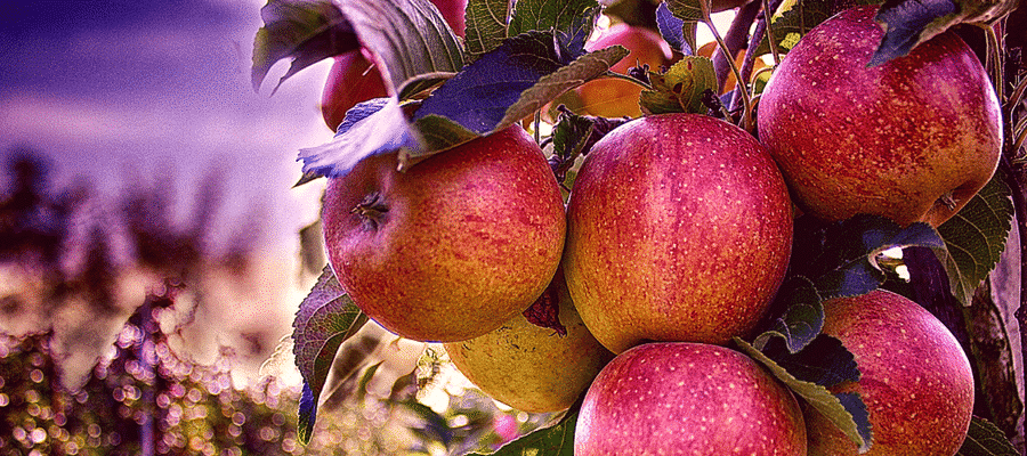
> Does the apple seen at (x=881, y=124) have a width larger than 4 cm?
Yes.
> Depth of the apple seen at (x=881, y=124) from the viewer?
Approximately 34.5 cm.
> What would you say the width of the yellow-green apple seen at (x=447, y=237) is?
Approximately 7.4 cm.
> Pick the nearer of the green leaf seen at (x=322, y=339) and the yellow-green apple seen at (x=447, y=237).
The yellow-green apple.
